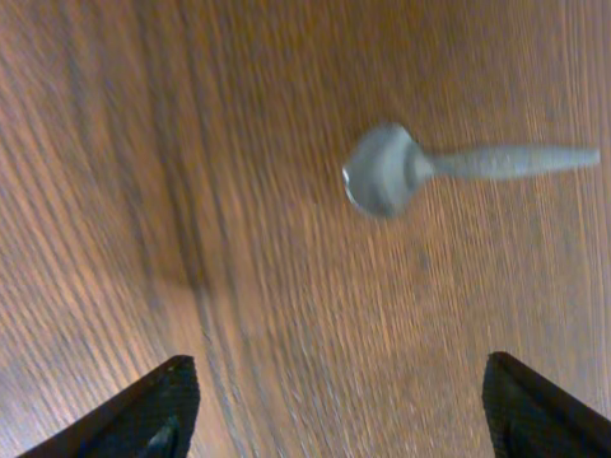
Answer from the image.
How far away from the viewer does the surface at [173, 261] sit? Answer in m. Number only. 0.116
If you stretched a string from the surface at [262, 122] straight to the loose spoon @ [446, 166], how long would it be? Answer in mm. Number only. 66
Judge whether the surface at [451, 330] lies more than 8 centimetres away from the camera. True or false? true
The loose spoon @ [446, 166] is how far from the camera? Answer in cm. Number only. 14.1
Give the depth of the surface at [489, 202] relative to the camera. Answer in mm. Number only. 151
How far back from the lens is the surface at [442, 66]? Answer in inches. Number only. 5.4
